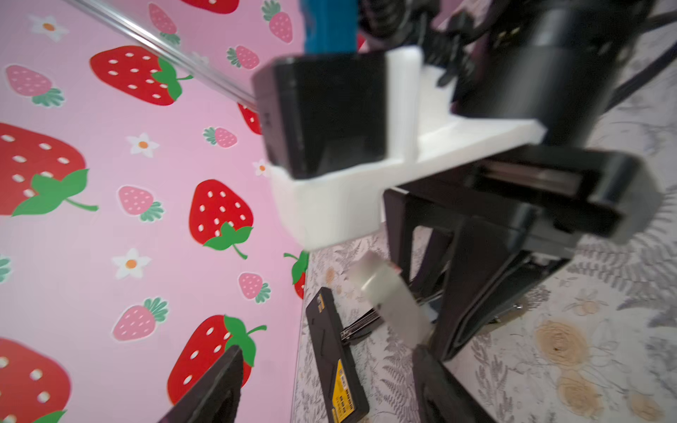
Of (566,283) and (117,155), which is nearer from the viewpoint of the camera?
(566,283)

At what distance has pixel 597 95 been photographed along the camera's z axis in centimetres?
8.7

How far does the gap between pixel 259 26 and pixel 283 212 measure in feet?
2.453

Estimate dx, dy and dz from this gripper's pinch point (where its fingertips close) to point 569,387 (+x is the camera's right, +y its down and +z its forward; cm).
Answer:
(23.2, 9.7, 13.2)

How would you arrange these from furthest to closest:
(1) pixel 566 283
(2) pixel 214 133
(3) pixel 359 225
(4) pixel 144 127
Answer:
(2) pixel 214 133, (4) pixel 144 127, (1) pixel 566 283, (3) pixel 359 225

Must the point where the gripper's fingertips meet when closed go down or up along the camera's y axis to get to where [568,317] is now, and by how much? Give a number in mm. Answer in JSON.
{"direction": "down", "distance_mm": 40}

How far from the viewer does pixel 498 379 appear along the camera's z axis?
10.69 inches

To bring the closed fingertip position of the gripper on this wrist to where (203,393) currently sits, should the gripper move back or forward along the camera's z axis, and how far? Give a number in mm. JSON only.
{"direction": "back", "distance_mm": 26}

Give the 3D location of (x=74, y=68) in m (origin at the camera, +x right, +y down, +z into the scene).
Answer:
(-0.594, -0.336, 0.552)

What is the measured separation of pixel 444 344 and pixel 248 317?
0.590 m

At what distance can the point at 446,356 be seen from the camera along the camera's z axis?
0.394 ft

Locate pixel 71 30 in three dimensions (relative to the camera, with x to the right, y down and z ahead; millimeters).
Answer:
(-619, -434, 572)

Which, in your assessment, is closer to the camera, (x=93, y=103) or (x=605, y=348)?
(x=605, y=348)

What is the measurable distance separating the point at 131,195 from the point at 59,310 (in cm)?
24.1

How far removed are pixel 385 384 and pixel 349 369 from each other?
7.2cm

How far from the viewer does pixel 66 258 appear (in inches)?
17.94

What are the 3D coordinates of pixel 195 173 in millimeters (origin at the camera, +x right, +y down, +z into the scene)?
(-362, -122, 645)

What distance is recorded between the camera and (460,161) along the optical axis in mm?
75

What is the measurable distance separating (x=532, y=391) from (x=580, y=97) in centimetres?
28.9

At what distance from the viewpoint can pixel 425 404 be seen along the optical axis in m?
0.081

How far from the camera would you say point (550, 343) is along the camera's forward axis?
0.803ft

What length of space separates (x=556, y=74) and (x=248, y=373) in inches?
27.04

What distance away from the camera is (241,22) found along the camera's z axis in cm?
61.3

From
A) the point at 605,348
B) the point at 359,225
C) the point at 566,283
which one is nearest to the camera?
the point at 359,225

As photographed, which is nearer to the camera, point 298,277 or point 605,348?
point 605,348

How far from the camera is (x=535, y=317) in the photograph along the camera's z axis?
0.260 metres

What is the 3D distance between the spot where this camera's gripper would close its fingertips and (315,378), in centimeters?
52.4
